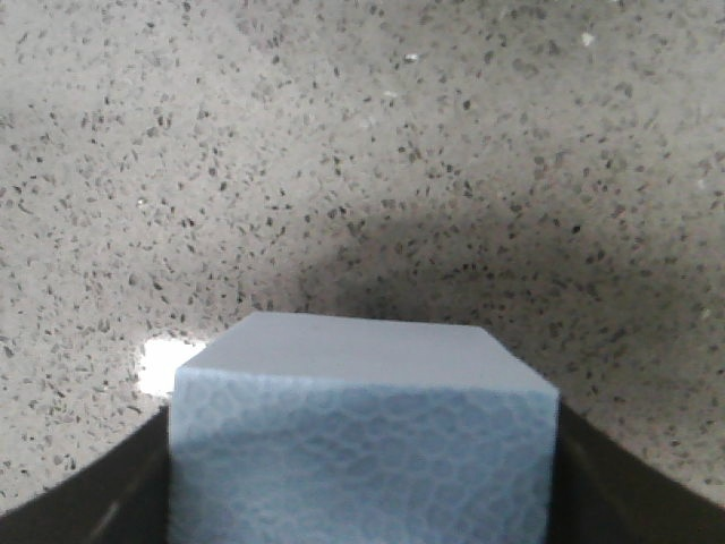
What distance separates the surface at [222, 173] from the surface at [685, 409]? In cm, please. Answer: 14.6 cm.
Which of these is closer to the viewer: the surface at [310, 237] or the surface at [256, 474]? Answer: The surface at [256, 474].
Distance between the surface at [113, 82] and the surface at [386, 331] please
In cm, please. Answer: 10.8 cm.
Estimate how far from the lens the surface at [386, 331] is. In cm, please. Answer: 12.6 cm.
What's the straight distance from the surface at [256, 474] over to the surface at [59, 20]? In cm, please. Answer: 14.4 cm.
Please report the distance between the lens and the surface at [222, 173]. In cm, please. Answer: 16.1 cm.
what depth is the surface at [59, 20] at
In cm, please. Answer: 16.2 cm.
